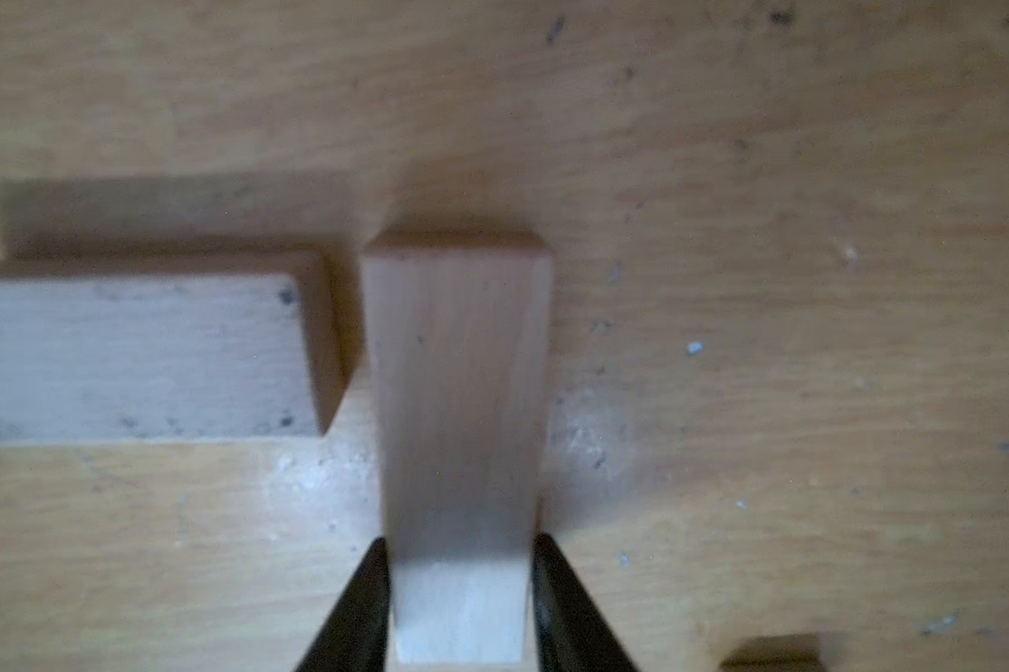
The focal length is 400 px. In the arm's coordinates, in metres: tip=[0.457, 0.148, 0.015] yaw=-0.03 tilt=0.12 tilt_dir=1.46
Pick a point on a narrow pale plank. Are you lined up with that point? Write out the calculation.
Narrow pale plank: pixel (112, 349)
Going straight down, the gripper lands at: (454, 558)
Offset right in the image: about -0.057 m
Offset up in the image: about 0.055 m
Image right, in the arm's axes = (cos(yaw), sin(yaw)) = (cos(-0.03), sin(-0.03)) = (1.000, -0.030)
Image up, in the arm's axes = (-sin(yaw), cos(yaw)) = (0.030, 1.000)
Move = offset right * image right + offset up * image up = -0.057 * (1.000, -0.030) + 0.055 * (0.030, 1.000) = (-0.055, 0.057) m
New position = tip + move = (0.457, 0.148) + (-0.055, 0.057) = (0.402, 0.205) m
Distance to move = sqrt((-0.055)^2 + 0.057^2) = 0.079 m
Lined up (within 0.02 m)? 0.079 >= 0.02, so no
